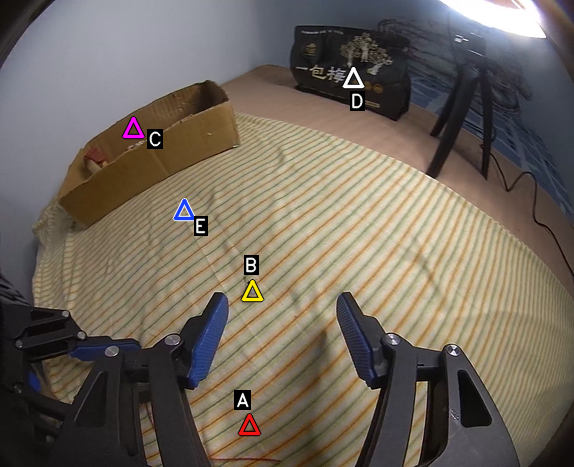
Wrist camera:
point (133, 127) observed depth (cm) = 28.2
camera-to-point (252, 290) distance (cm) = 14.5
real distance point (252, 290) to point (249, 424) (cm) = 9.1
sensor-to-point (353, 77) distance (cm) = 28.4
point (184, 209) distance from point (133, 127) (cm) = 24.4
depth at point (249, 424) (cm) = 9.6
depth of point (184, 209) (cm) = 20.1
